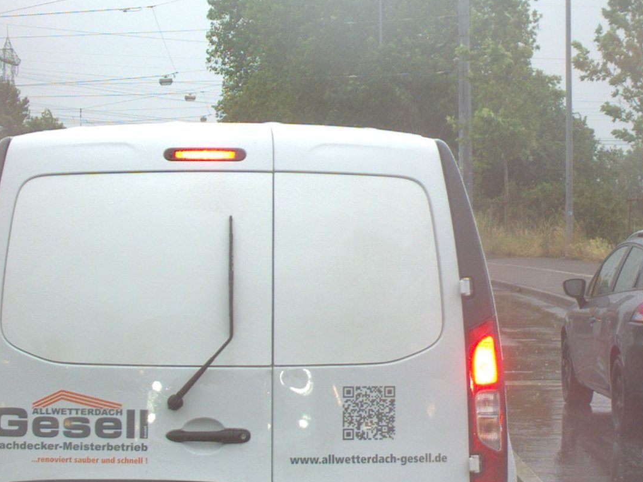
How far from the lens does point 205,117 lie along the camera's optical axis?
5769 millimetres

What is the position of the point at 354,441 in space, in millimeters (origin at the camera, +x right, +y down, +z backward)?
(93, 561, -5780)

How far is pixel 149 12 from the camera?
5.79 metres

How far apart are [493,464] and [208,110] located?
1.28m

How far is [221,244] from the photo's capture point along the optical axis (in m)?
5.78

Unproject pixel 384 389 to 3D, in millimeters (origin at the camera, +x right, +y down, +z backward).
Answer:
(178, 416, -5803)

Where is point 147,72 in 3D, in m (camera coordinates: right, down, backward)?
(-0.49, -0.47, -5.78)

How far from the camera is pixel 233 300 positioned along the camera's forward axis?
580 cm

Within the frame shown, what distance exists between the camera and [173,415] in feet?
18.9

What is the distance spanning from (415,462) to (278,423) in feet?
1.31

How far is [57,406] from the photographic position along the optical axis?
19.0 ft

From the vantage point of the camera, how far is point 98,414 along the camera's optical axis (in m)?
5.78

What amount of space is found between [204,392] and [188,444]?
0.15 metres

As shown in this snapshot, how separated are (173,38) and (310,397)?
3.52 ft

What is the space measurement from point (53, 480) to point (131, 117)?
3.40 ft

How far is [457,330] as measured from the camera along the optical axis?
5.85m

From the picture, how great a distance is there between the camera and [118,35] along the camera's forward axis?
5.81 metres

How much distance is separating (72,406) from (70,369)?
0.35 feet
